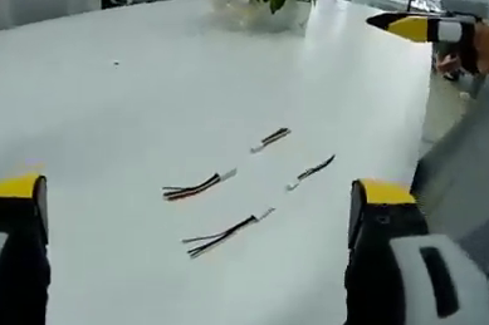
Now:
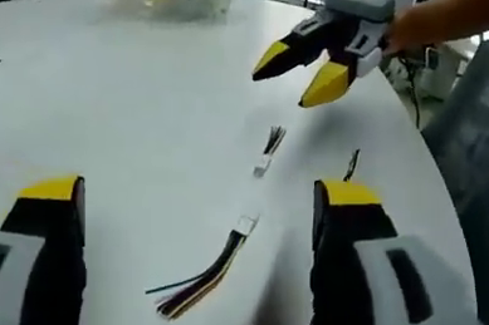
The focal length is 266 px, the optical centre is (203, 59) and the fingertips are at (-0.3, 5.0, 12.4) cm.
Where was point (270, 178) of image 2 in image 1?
[262, 159]
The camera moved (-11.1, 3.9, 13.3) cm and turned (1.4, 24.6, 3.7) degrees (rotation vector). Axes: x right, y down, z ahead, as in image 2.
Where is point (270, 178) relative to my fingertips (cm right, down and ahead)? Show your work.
Same point in image 1: (262, 159)
Lens distortion: significant, but it mostly cancels in the depth
With the camera's turn undone = (262, 159) rotated by (-1.4, -24.6, -3.7) degrees = (153, 166)
Shift in x = 153 - 270 = -117 px
Pixels from centre = 153 - 203 = -50 px
Depth = (focal length · move right - pixels from centre · move ahead) / shift = (266 · (-11.1) - (-50) · 13.3) / (-117) = (-2952.6 - (-665)) / (-117) = -2287.6 / (-117) = 19.6 cm
Right of the camera ≈ 5.5 cm
Down from the camera ≈ 9.7 cm
From the fingertips = (right, down, depth) - fingertips = (5.5, 9.7, 19.6) - (-0.3, 5.0, 12.4) = (5.8, 4.7, 7.2) cm
If I closed now, would that point be between the fingertips? no
